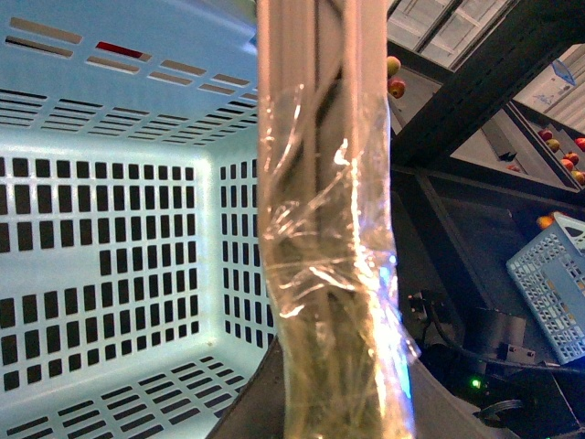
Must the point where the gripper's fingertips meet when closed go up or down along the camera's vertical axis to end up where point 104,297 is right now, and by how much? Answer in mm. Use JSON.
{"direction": "down", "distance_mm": 45}

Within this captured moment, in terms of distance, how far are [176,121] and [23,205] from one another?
134mm

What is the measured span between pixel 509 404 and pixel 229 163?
35.3 cm

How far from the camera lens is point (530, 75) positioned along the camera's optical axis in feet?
2.986

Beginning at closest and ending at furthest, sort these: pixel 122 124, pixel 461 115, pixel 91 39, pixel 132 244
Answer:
pixel 91 39 < pixel 122 124 < pixel 132 244 < pixel 461 115

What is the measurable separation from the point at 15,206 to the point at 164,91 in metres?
0.157

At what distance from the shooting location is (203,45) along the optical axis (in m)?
0.166

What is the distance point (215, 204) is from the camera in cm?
35.9

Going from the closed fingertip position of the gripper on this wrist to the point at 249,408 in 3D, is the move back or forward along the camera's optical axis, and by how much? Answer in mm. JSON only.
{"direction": "back", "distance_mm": 41}

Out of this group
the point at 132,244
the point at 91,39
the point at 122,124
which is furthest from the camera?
the point at 132,244

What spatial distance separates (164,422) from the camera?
26.3 centimetres

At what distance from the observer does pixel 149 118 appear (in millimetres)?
253

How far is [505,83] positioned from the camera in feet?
3.068

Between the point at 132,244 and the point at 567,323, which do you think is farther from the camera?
the point at 567,323

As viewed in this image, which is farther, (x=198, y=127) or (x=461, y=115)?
(x=461, y=115)

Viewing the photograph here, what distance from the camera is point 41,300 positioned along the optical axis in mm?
284

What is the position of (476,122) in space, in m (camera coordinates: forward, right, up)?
(1.062, 0.540, 0.299)

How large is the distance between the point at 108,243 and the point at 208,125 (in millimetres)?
138

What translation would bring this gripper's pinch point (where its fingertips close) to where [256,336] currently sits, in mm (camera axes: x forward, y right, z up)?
(229, -43, -83)

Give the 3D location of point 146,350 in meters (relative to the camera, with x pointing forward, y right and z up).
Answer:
(0.331, -0.133, -0.116)

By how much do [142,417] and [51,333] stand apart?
0.101 meters

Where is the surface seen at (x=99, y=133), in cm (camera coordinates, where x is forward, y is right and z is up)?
(27.8, -14.8, 6.9)

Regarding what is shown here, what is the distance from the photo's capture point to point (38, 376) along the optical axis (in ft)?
0.925

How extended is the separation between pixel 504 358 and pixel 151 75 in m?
0.408

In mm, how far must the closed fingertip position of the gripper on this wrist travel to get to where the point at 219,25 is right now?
122

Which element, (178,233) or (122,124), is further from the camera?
(178,233)

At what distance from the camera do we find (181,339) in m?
0.351
